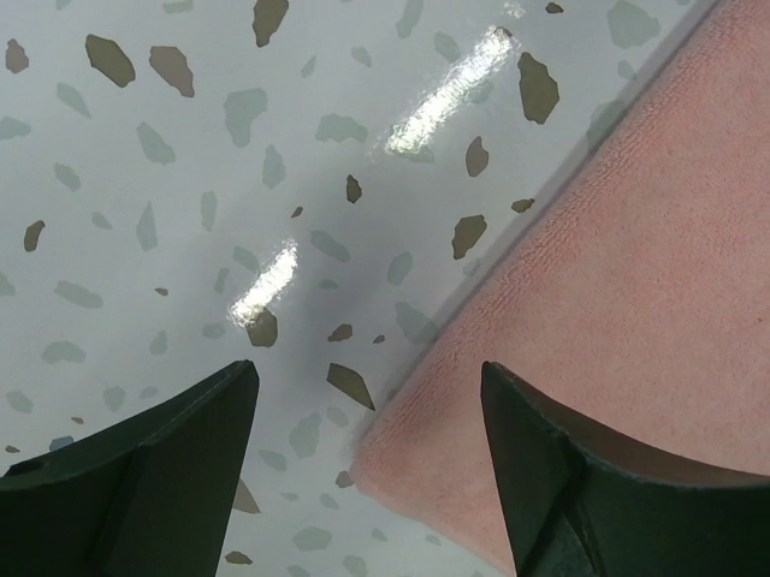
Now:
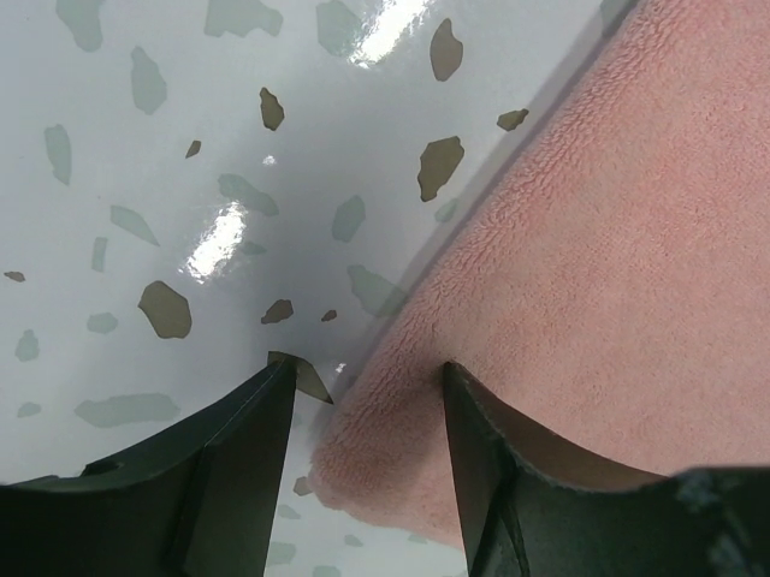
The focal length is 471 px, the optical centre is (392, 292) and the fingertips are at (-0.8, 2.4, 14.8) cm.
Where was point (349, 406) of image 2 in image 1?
[388, 413]
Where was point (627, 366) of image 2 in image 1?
[608, 400]
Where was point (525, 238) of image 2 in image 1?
[527, 292]
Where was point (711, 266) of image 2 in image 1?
[672, 324]
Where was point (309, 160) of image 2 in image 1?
[375, 224]
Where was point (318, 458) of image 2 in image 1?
[359, 455]
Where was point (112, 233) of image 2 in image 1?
[232, 266]
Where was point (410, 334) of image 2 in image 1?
[440, 359]
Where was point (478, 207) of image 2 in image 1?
[495, 269]
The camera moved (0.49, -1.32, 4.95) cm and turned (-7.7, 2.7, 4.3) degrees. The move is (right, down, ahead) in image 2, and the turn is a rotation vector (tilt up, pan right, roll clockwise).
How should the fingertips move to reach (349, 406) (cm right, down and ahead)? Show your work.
Same point in image 1: (388, 413)
Lens distortion: small
Corrected for the turn = (388, 413) rotated by (7.7, -2.7, -4.3) degrees = (373, 348)
Parallax in y = 348 − 406 = -58 px
Pixels from centre = 348 − 292 = 56 px
Depth = (focal length × move down − pixels from centre × move ahead) ÷ parallax = (471 × (-1.32) − 56 × 4.95) ÷ (-58) = (-621.72 − 277.2) ÷ (-58) = -898.92 ÷ (-58) = 15.5 cm
Right of the camera = (x − centre x) × depth ÷ focal length = (349 − 392) × 15.5 ÷ 471 = -1.4 cm
Down from the camera = (y − centre y) × depth ÷ focal length = (406 − 292) × 15.5 ÷ 471 = 3.8 cm
From the fingertips = (right, down, depth) − fingertips = (-1.4, 3.8, 15.5) − (-0.8, 2.4, 14.8) = (-0.6, 1.4, 0.7) cm
Between the fingers? maybe
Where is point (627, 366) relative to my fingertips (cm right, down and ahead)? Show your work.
Same point in image 1: (608, 400)
Lens distortion: small
Corrected for the turn = (608, 400) rotated by (7.7, -2.7, -4.3) degrees = (583, 319)
Parallax in y = 319 − 366 = -47 px
Pixels from centre = 319 − 292 = 27 px
Depth = (focal length × move down − pixels from centre × move ahead) ÷ parallax = (471 × (-1.32) − 27 × 4.95) ÷ (-47) = (-621.72 − 133.65) ÷ (-47) = -755.37 ÷ (-47) = 16.1 cm
Right of the camera = (x − centre x) × depth ÷ focal length = (627 − 392) × 16.1 ÷ 471 = 8.0 cm
Down from the camera = (y − centre y) × depth ÷ focal length = (366 − 292) × 16.1 ÷ 471 = 2.5 cm
From the fingertips = (right, down, depth) − fingertips = (8.0, 2.5, 16.1) − (-0.8, 2.4, 14.8) = (8.8, 0.1, 1.3) cm
Between the fingers? no
